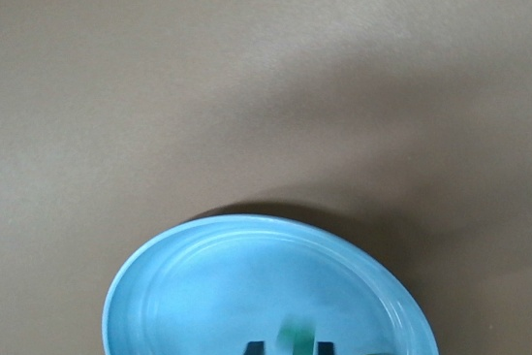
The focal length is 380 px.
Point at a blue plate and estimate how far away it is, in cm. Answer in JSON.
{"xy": [216, 284], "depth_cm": 22.2}
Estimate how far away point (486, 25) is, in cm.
15.7
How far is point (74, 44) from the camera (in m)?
0.184
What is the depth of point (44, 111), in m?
0.200
